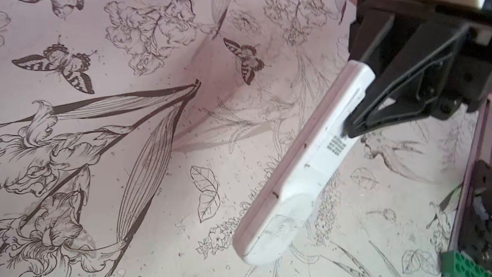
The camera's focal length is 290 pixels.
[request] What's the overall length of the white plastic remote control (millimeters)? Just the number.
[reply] 142
